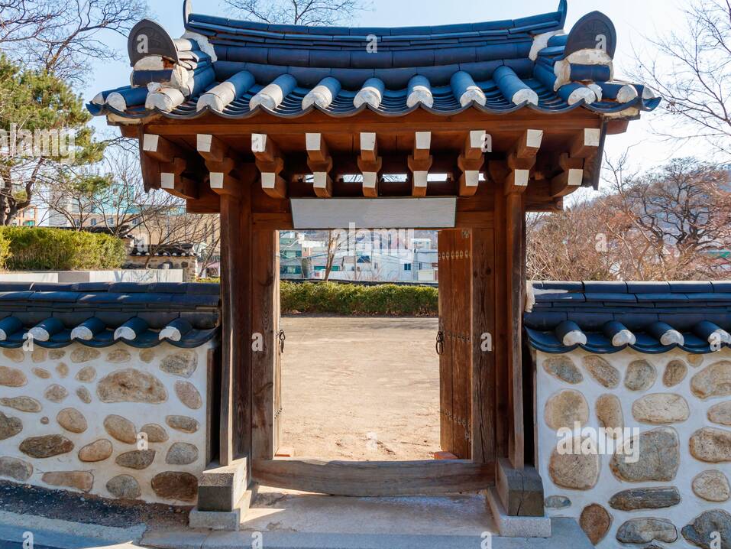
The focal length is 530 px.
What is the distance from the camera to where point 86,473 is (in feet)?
11.9

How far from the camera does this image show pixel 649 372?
10.8 ft

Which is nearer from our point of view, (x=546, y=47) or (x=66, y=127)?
(x=546, y=47)

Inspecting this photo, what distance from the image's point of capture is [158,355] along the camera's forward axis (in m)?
3.56

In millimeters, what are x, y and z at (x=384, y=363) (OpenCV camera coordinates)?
(417, 1910, 11386)

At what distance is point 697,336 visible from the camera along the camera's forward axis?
332 cm

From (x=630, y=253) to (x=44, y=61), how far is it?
16.7 metres

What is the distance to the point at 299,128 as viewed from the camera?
295 centimetres

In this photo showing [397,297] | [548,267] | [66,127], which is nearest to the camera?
[548,267]

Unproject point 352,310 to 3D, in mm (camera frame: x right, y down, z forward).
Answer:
(-491, 1409, 20654)

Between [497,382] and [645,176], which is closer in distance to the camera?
[497,382]

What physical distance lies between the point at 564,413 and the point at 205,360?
2337 mm

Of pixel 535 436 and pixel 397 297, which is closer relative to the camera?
pixel 535 436

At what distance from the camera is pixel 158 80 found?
2906mm

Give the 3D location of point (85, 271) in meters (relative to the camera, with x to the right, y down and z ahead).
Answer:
(-7.19, -0.09, 13.75)

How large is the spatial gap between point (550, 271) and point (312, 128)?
10.2m

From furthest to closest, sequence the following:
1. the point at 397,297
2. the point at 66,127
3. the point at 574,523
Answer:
1. the point at 397,297
2. the point at 66,127
3. the point at 574,523

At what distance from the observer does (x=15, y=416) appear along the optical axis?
145 inches

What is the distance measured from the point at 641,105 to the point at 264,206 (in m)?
2.42

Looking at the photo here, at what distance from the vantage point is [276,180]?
347 cm

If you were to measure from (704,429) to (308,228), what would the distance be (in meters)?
2.83

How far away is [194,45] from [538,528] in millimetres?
3894

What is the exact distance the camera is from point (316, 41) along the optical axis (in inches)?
164
